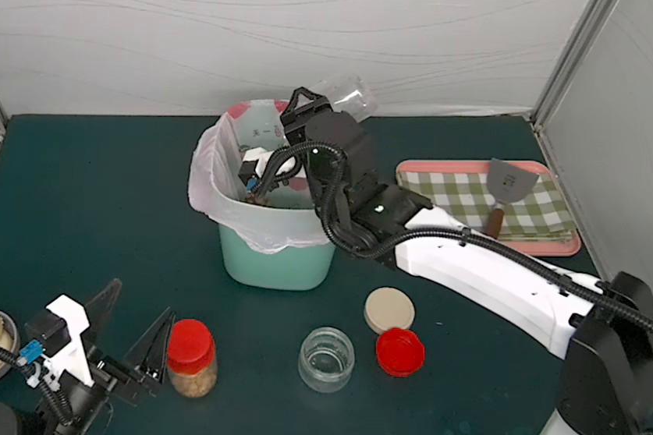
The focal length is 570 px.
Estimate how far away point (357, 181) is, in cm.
60.7
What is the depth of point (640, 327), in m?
0.441
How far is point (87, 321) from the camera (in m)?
0.544
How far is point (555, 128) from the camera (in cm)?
124.5
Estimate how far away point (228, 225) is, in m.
0.827
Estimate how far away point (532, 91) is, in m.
1.238
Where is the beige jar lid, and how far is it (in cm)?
(388, 307), 94.2 cm
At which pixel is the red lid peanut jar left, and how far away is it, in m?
(190, 358), 0.773 m
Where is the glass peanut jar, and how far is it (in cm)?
(327, 355), 90.4 cm
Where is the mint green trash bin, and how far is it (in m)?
(307, 266), 0.933 m
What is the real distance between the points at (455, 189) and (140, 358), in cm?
76.0
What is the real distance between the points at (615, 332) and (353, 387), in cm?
43.4
